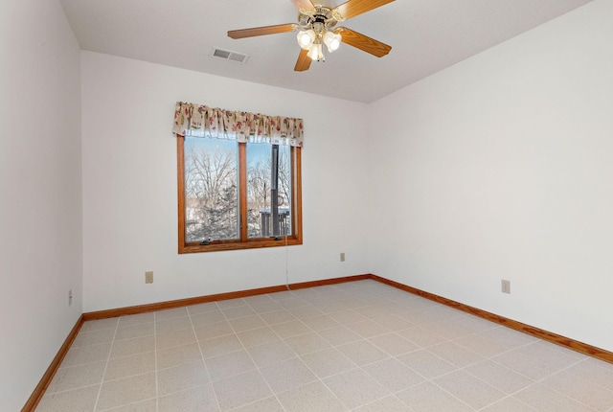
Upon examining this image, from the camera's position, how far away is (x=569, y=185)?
2.37m

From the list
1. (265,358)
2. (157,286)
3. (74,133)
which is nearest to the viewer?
(265,358)

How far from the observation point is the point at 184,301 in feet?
11.0

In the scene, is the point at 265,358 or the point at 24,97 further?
the point at 265,358

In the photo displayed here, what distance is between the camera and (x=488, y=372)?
2006mm

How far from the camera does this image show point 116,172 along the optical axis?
10.0 ft

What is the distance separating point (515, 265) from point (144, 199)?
143 inches

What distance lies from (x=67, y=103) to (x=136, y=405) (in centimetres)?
232

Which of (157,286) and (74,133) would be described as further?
(157,286)

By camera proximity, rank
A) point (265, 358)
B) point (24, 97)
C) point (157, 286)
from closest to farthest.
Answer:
point (24, 97) < point (265, 358) < point (157, 286)

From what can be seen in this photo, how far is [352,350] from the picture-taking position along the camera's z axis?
91.5 inches

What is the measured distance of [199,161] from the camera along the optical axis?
139 inches

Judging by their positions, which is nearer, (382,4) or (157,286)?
(382,4)

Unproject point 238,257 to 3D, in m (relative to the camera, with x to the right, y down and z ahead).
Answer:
(-0.81, 0.61, 3.65)

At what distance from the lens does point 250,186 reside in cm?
381

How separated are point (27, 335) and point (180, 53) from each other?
2586 mm

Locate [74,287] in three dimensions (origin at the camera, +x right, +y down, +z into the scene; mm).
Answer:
(-2002, 706, 2635)

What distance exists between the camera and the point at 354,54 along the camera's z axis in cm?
300

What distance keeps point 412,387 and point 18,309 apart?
2.21m

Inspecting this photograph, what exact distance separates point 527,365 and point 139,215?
11.7 ft

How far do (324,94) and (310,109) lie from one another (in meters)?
0.29

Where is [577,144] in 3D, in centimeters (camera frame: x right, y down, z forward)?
(206, -47, 232)

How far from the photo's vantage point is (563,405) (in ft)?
5.50
